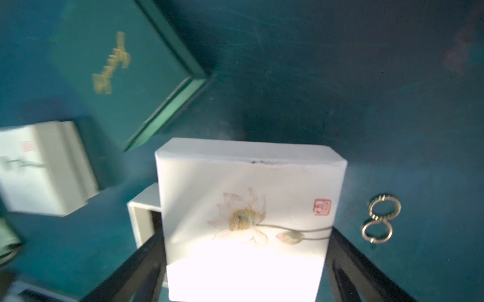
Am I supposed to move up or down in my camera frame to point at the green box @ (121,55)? Up.
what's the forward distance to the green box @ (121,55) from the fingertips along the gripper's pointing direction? About 5.6cm.
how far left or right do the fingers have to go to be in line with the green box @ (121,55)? 7.6cm to the left.
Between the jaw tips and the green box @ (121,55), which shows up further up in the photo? The green box @ (121,55).
